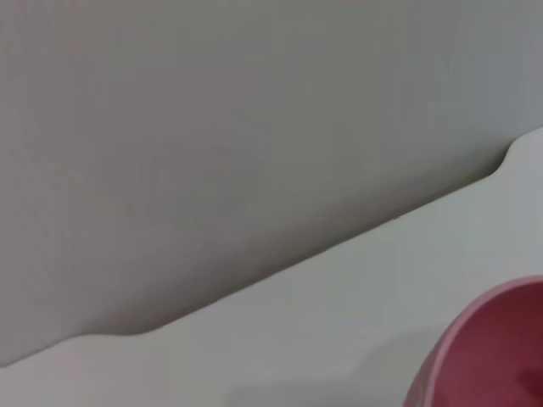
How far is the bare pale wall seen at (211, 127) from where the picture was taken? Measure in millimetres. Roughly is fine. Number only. 305
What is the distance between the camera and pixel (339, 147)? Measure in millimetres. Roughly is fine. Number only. 367
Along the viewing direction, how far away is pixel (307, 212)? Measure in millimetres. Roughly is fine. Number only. 397
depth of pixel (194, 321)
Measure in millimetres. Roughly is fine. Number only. 366
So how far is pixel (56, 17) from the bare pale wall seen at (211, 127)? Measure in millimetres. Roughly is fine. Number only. 103
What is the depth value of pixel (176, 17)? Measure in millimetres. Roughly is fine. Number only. 254
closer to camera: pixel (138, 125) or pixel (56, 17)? pixel (56, 17)
